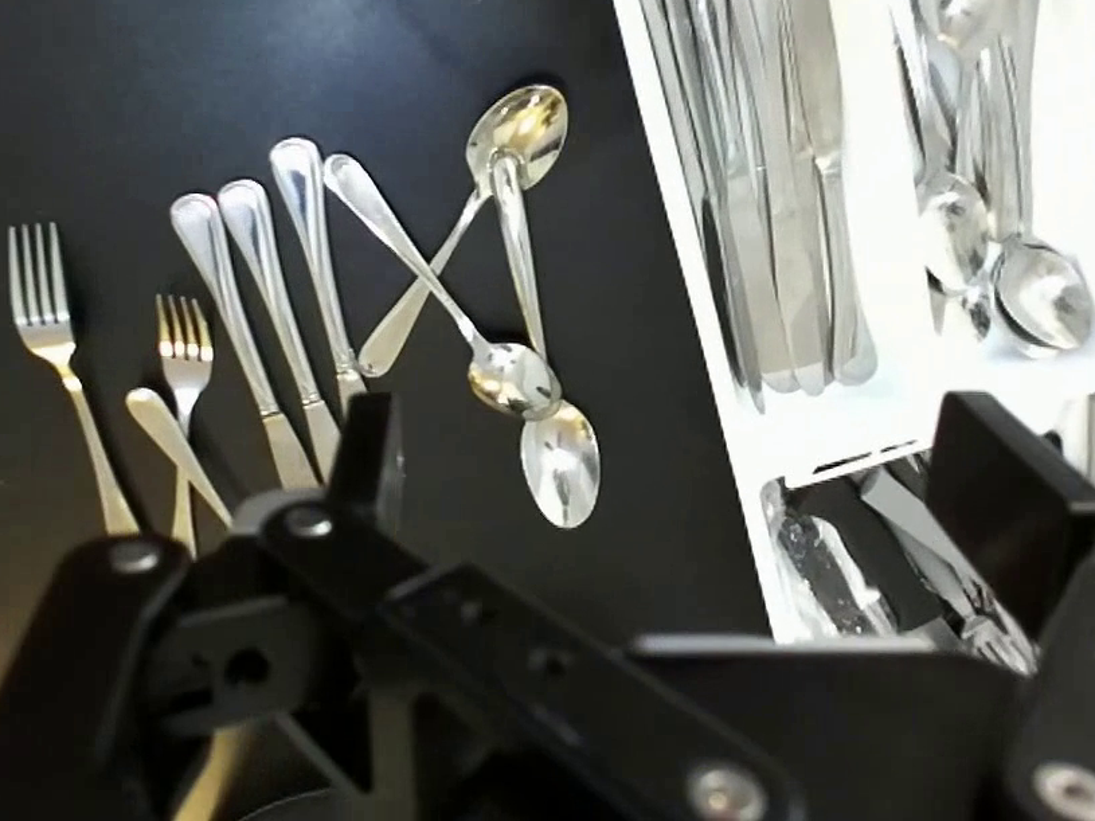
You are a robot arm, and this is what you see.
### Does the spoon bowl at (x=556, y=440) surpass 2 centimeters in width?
yes

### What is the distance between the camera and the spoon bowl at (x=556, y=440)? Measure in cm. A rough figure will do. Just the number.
51

